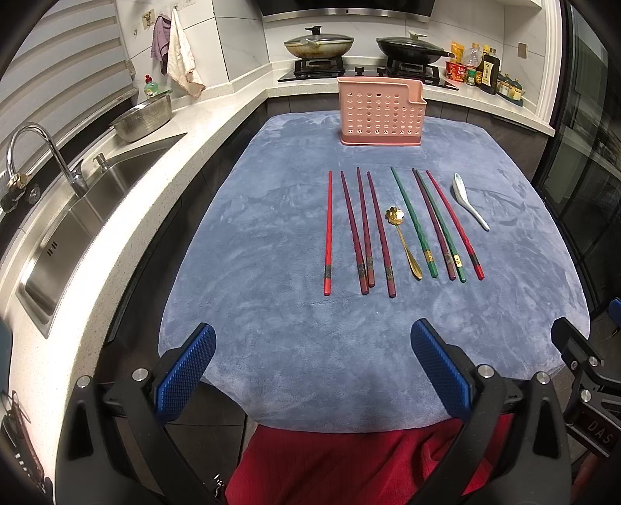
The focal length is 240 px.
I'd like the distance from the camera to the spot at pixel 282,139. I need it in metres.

Somewhere near 0.524 m.

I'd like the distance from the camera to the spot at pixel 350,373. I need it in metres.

Somewhere near 0.218 m.

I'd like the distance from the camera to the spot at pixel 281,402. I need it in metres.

Somewhere near 0.212 m.

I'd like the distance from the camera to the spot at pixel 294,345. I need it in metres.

Somewhere near 0.242 m.

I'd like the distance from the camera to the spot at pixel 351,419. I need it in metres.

Somewhere near 0.197 m.

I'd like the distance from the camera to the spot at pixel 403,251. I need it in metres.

Somewhere near 0.300 m.

